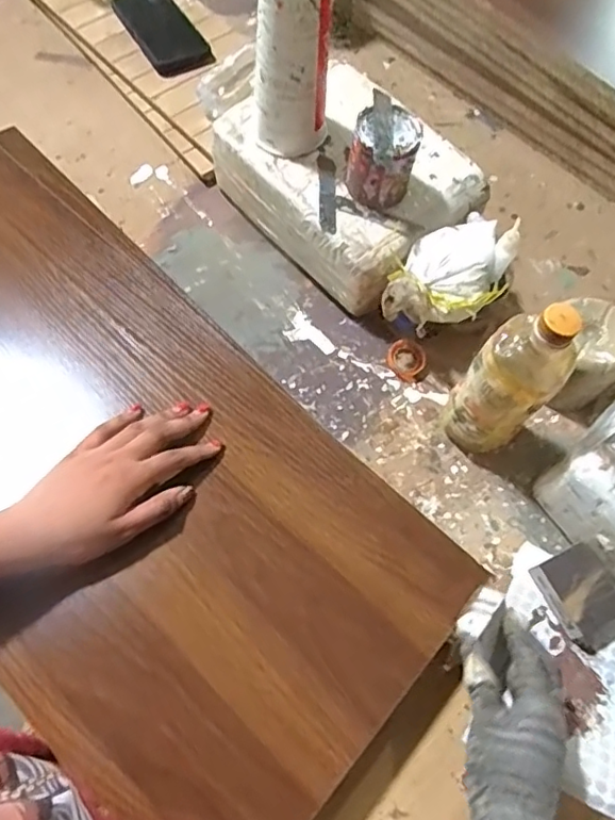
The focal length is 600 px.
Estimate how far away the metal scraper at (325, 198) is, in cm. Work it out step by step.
Edges: (326, 155), (328, 233)
Physical span: about 8.2 cm
Span in pixels = sqrt((328 - 326)^2 + (233 - 155)^2) = 78 px
Distance from the camera = focal length * physical span / span in pixels = 600 * 8.2 / 78 = 63.1 cm
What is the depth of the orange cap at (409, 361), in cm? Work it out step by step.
Edges: (406, 338), (406, 382)
Physical span: about 4.8 cm
Span in pixels = 382 - 338 = 44 px
Distance from the camera = focal length * physical span / span in pixels = 600 * 4.8 / 44 = 65.5 cm
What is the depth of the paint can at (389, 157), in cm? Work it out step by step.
Edges: (397, 104), (366, 207)
Physical span: about 10.6 cm
Span in pixels = sqrt((397 - 366)^2 + (207 - 104)^2) = 108 px
Distance from the camera = focal length * physical span / span in pixels = 600 * 10.6 / 108 = 58.9 cm
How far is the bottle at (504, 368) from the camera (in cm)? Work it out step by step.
Edges: (576, 309), (449, 439)
Physical span: about 16.4 cm
Span in pixels = sqrt((576 - 449)^2 + (439 - 309)^2) = 182 px
Distance from the camera = focal length * physical span / span in pixels = 600 * 16.4 / 182 = 54.1 cm
